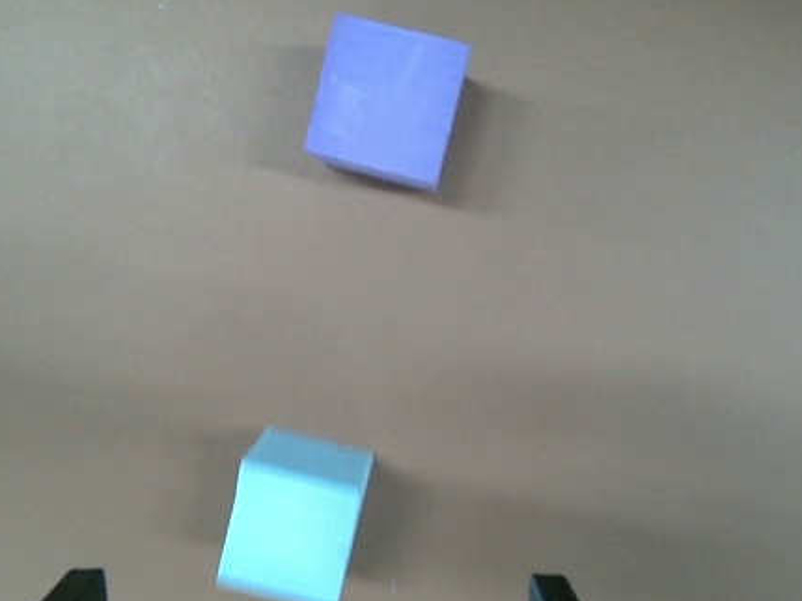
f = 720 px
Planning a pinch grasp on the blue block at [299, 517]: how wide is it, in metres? 0.056
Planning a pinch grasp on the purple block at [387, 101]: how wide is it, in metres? 0.061
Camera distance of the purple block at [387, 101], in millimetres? 316
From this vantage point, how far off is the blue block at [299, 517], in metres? 0.324
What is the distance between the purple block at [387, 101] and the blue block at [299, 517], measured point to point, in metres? 0.189
